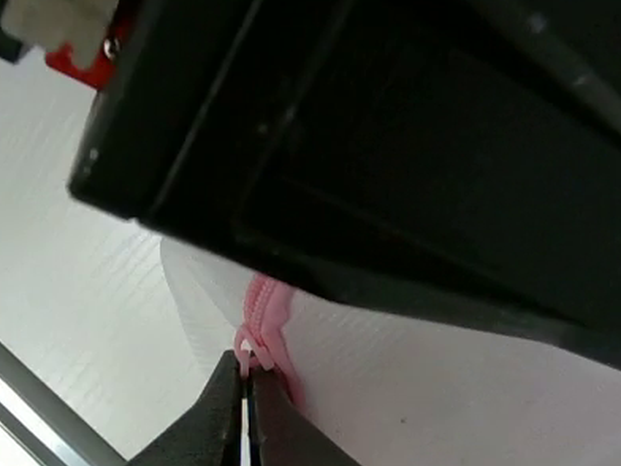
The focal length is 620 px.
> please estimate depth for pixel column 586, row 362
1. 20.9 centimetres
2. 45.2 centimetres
1
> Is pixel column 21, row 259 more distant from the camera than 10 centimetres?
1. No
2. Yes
2
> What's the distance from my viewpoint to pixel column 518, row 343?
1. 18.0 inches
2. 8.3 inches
2
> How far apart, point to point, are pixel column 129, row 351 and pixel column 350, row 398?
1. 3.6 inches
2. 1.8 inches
1
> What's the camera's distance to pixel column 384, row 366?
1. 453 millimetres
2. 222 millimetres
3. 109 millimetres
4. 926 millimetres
2
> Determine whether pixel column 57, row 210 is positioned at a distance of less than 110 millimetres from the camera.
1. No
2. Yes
1
